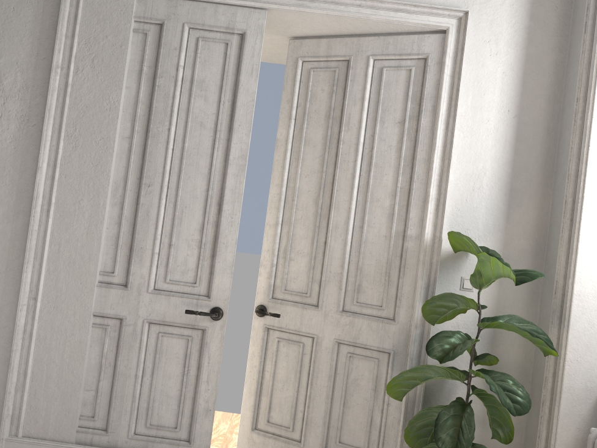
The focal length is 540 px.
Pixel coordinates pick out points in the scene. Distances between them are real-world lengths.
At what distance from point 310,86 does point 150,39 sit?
1.04m

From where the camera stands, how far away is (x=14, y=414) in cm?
315

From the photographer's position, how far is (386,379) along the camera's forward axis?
320 centimetres

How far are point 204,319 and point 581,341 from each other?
204cm

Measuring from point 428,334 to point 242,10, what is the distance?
2.20m

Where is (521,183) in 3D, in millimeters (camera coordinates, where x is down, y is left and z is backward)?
(-239, -1301, -3162)

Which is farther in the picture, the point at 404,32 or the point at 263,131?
the point at 263,131

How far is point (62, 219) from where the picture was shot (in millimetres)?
3191

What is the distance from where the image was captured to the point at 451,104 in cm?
316

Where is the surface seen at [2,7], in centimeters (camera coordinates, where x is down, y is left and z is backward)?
(-129, 177, -324)

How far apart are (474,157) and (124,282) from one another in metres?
2.19

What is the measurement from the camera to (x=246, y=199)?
147 feet

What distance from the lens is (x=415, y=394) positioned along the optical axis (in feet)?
10.2

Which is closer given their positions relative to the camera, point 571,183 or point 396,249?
point 571,183

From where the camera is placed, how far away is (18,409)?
315 cm

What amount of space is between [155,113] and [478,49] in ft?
6.39

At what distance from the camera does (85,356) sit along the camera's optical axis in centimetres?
316

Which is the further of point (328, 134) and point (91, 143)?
point (328, 134)

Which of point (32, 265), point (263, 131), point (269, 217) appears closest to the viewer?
point (32, 265)

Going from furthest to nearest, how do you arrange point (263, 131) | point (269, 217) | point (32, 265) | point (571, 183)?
point (263, 131), point (269, 217), point (32, 265), point (571, 183)

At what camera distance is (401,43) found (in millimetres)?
3317

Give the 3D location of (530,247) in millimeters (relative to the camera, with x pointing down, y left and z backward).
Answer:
(135, -1350, -3148)

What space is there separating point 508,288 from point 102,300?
237 cm
